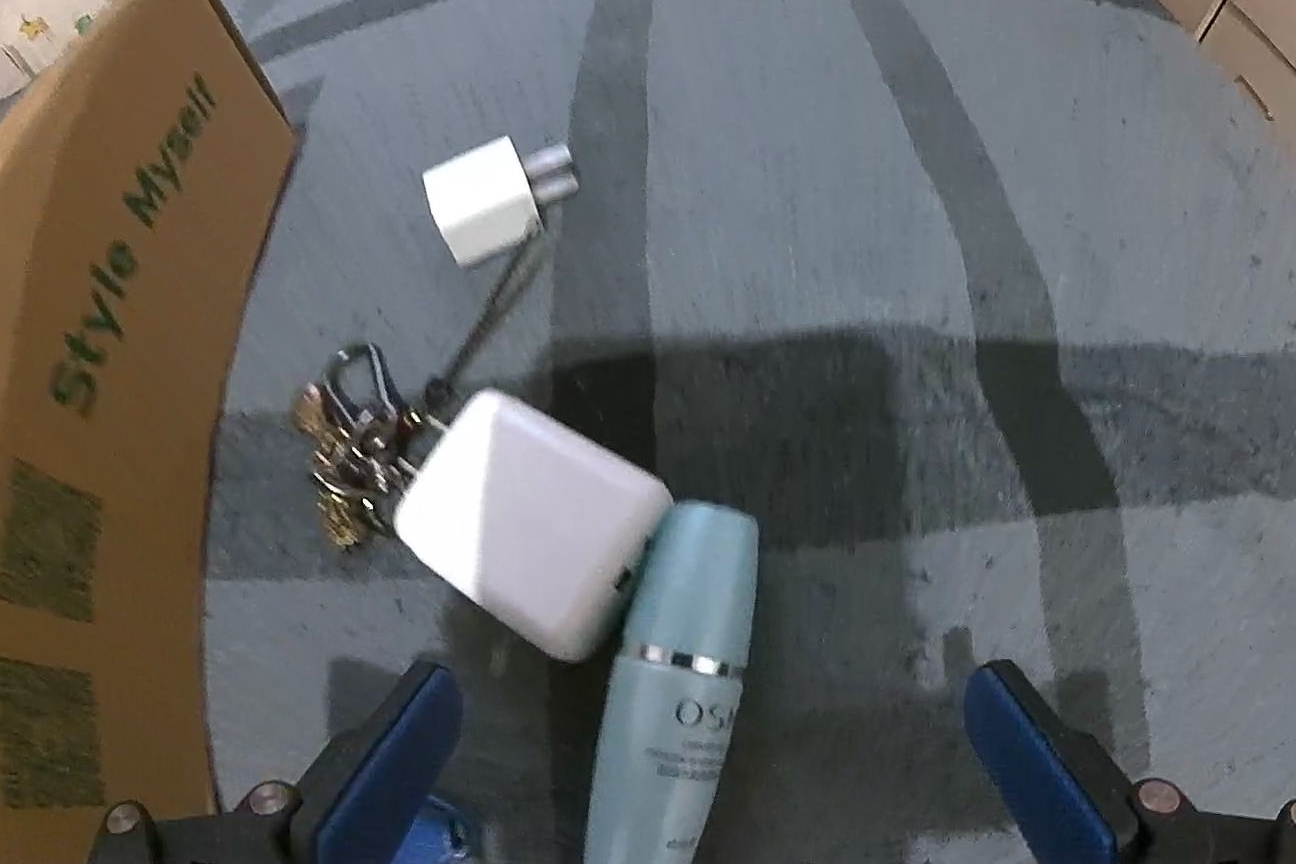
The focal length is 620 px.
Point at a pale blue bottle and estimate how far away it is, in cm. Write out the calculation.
Location: (673, 706)
Endpoints: (605, 700), (734, 726)
Size in pixels = √((734 − 605)² + (726 − 700)²) = 132 px
Real size ≈ 2.5 cm
Depth = focal length × real size / size in pixels = 620 × 2.5 / 132 = 11.7 cm
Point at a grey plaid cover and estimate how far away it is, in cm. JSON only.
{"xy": [1028, 245], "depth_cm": 16.2}
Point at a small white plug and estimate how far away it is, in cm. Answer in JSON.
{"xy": [484, 216], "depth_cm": 15.2}
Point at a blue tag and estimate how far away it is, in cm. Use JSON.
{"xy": [427, 844], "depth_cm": 10.9}
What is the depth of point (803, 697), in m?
0.125
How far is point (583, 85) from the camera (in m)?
0.189
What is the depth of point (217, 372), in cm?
14.8
